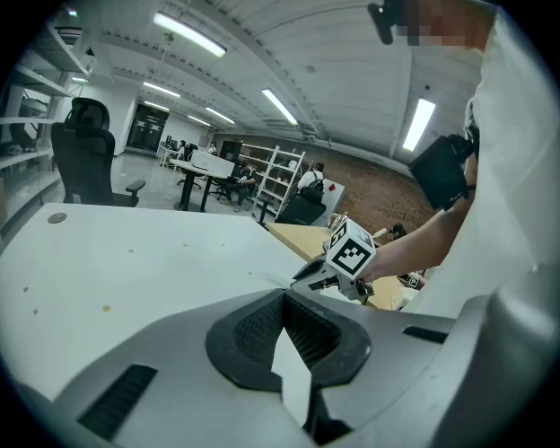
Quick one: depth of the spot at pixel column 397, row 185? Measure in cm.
approximately 257.7cm
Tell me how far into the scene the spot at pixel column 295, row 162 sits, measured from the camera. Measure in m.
approximately 3.533m
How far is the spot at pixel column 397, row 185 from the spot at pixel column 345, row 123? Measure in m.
approximately 1.895m
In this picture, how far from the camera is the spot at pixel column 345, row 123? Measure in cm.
approximately 248.4cm
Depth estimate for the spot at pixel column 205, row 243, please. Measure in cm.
approximately 34.0cm
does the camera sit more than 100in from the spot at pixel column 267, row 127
yes
